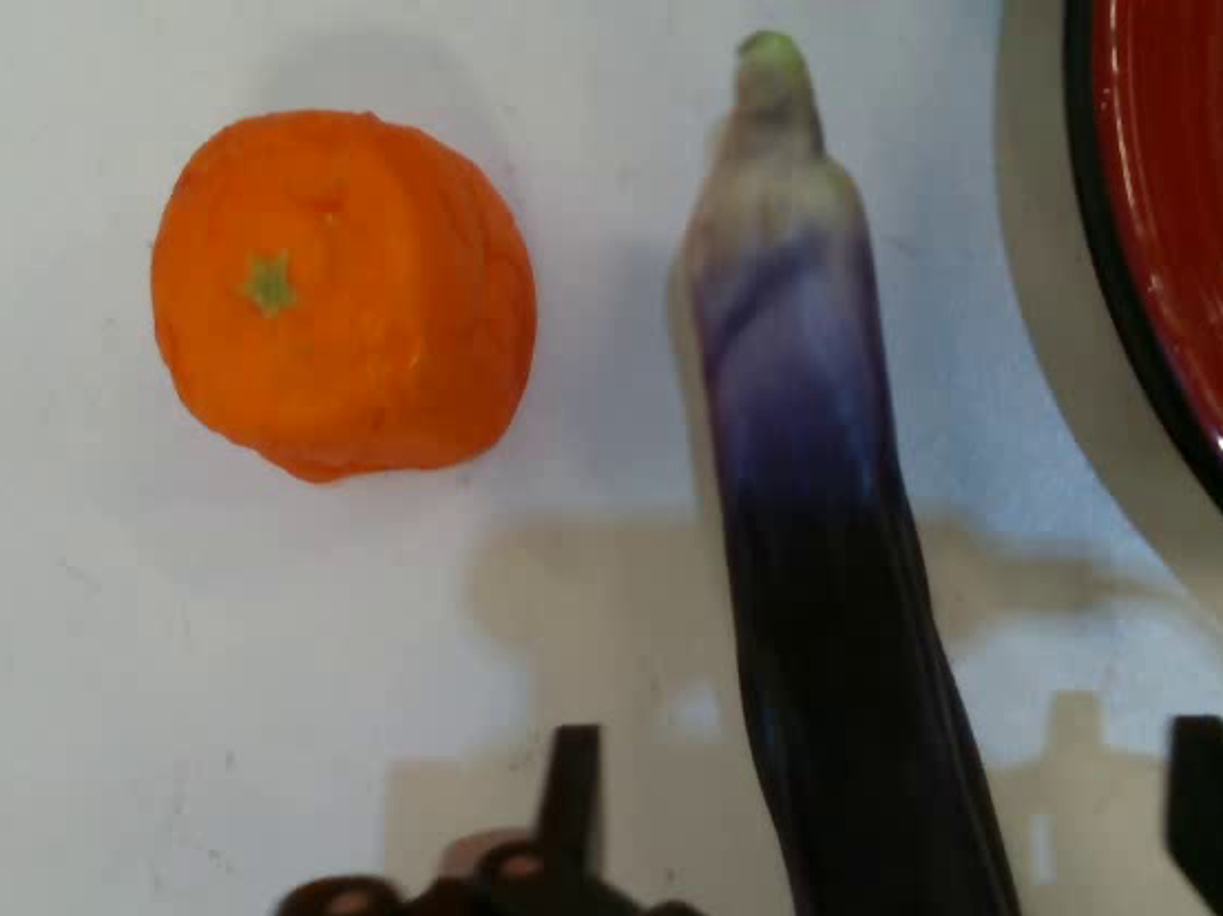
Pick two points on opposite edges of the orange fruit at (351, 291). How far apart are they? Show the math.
Physical span ~ 6.8 cm
Edges: (153, 316), (530, 269)
Apparent span = sqrt((530 - 153)**2 + (316 - 269)**2) = 380 px
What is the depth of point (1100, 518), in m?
0.238
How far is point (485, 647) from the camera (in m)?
0.261
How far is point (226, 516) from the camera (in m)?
0.272
